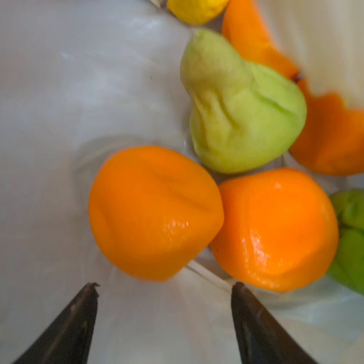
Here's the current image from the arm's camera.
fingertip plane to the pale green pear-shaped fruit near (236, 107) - 0.057 meters
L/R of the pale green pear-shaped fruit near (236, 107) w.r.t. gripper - right
